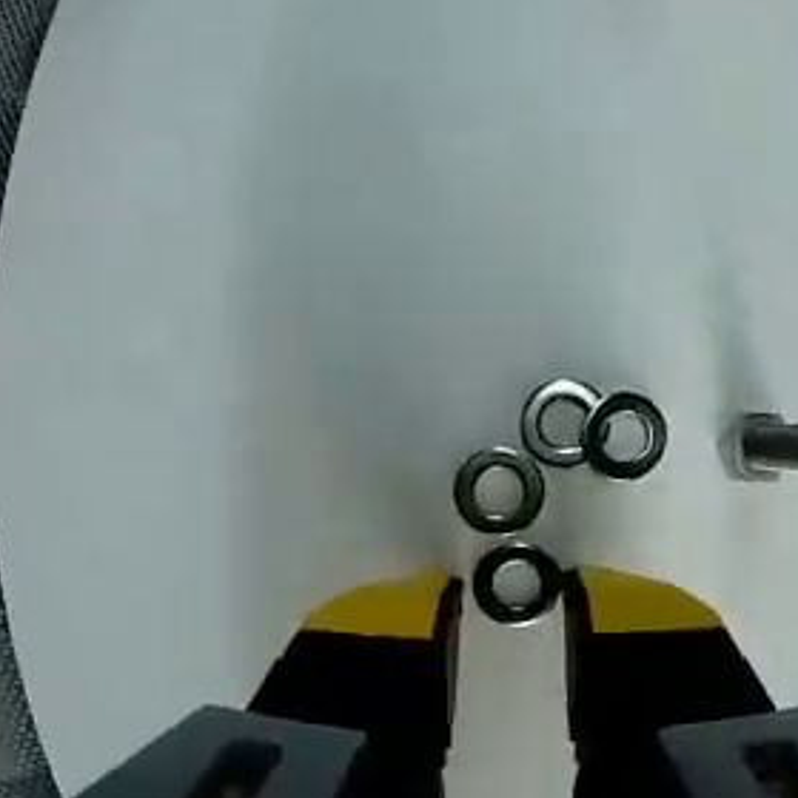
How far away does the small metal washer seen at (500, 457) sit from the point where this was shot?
5.0 inches.
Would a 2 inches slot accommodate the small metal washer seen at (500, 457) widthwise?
Yes.
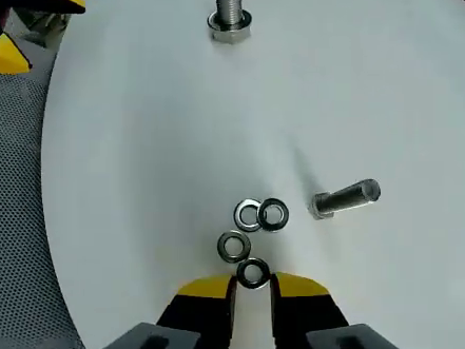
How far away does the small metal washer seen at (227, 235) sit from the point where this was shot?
5.0 inches.
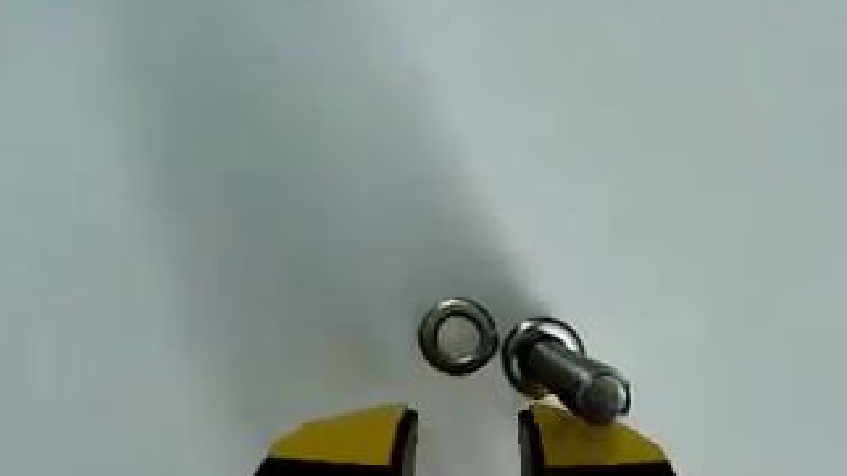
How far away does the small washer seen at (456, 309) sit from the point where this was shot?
5.5 inches.
